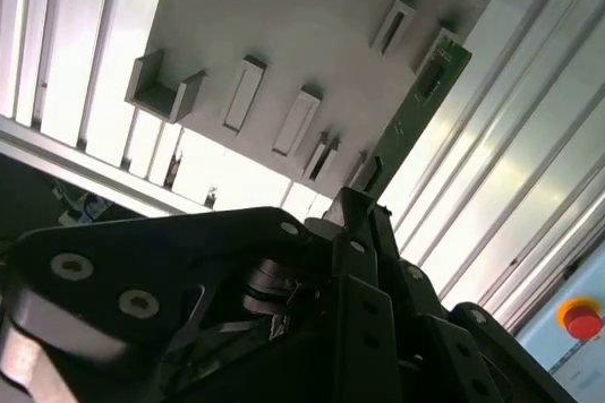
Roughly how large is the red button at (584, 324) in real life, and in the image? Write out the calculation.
Physical size ≈ 2.9 cm
Endpoints: (573, 308), (592, 336)
Size in pixels = √((592 − 573)² + (336 − 308)²) = 34 px
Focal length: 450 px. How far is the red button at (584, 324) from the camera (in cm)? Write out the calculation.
Depth = focal length × physical size / size in pixels = 450 × 2.9 / 34 = 38.4 cm
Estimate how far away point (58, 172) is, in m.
0.402
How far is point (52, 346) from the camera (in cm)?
7.1
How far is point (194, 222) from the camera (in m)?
0.100
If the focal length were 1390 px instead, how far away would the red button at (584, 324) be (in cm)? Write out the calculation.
Depth = focal length × physical size / size in pixels = 1390 × 2.9 / 34 = 118.6 cm
